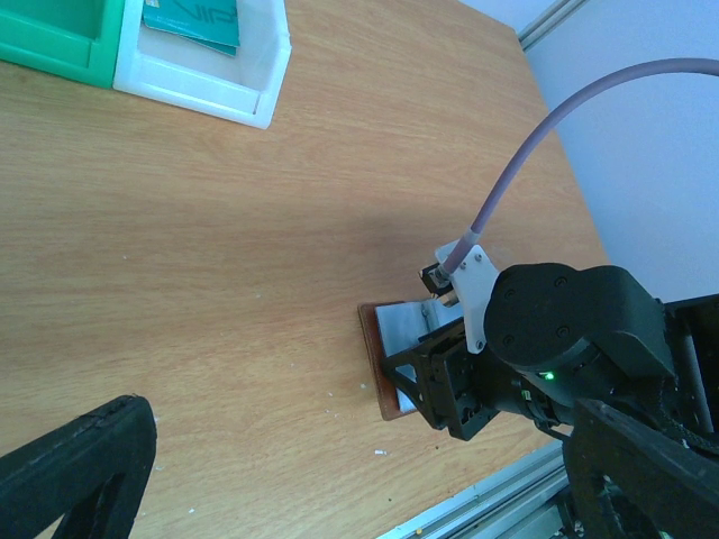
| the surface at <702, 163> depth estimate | 676 mm |
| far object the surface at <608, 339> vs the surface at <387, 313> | The surface at <387, 313> |
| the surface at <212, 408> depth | 300 mm |
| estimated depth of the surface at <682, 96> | 694 mm |
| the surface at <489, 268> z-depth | 308 mm |
